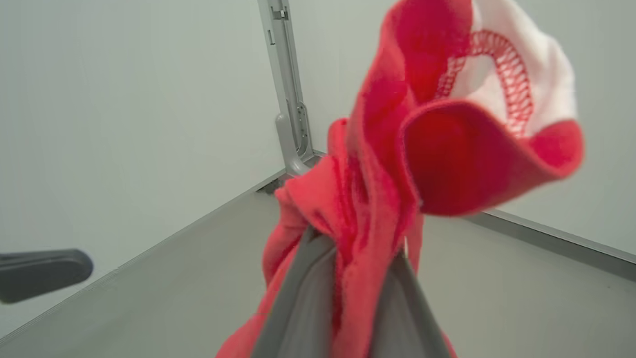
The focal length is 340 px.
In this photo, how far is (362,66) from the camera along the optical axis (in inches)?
32.26

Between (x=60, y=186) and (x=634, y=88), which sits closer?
(x=634, y=88)

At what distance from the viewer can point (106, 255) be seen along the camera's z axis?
0.766m

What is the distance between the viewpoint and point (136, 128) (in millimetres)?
713

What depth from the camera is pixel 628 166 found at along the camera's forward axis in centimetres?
54.4

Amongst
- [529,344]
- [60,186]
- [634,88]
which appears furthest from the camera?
[60,186]

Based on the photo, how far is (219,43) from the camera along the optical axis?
760mm

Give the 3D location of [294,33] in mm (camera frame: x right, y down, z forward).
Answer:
(-65, -403, 923)

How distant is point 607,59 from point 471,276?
476mm

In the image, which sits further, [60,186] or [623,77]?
[60,186]

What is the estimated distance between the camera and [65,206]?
2.223 ft

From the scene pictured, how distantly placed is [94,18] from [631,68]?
0.903 metres

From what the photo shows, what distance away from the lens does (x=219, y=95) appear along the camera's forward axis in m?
0.804

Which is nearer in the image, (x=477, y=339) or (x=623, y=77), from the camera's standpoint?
(x=623, y=77)

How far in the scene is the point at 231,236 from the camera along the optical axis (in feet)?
3.093

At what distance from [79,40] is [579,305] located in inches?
41.14

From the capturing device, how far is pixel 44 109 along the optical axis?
1.973 feet

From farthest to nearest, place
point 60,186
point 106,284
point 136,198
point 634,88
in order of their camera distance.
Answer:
1. point 106,284
2. point 136,198
3. point 60,186
4. point 634,88

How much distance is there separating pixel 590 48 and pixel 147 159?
86.2 cm

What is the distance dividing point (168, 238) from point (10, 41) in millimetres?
494

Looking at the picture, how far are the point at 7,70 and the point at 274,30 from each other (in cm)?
52.6

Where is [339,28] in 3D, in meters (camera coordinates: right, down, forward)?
(0.052, -0.371, 0.815)

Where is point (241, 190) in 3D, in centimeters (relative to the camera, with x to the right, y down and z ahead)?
(-20.8, 3.0, 94.9)
